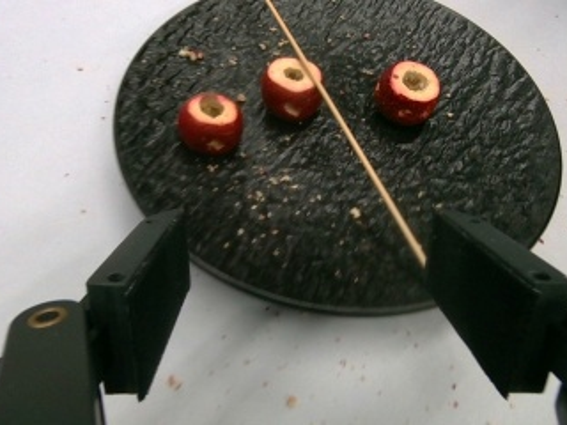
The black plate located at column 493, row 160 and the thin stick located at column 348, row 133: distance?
7.1 centimetres
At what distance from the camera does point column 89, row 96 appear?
20.7 centimetres
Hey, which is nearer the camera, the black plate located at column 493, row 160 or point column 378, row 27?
the black plate located at column 493, row 160
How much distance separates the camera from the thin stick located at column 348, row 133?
17.4 centimetres
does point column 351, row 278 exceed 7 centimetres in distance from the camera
yes
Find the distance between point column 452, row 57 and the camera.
21.8 centimetres
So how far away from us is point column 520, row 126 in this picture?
19.0 centimetres
